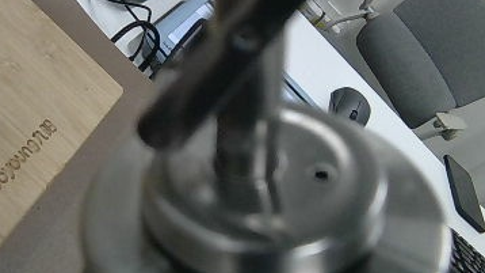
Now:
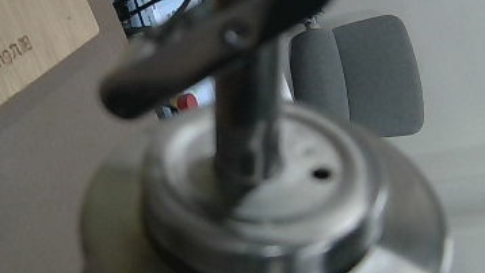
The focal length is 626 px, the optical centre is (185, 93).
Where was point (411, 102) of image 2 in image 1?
out of view
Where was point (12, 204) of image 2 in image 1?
out of view
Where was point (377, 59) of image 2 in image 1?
[450, 18]
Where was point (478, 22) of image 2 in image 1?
out of view
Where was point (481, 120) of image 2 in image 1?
out of view
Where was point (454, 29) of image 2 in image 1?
out of view
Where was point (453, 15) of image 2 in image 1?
out of view
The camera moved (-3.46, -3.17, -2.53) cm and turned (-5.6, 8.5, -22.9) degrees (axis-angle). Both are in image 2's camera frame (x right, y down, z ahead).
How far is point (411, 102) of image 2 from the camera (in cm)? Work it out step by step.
Same point in image 1: out of view, so can't triangulate
Depth ≈ 210.7 cm
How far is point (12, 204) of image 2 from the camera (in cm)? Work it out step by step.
Same point in image 1: out of view, so can't triangulate
Depth ≈ 39.3 cm
